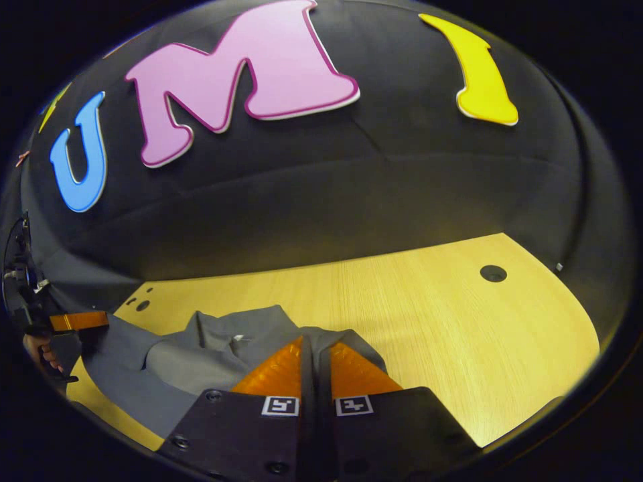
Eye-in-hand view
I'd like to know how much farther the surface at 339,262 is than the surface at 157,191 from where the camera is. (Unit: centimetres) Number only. 14.9
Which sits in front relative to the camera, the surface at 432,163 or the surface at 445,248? surface at 432,163
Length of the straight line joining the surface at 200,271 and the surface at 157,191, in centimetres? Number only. 26.0
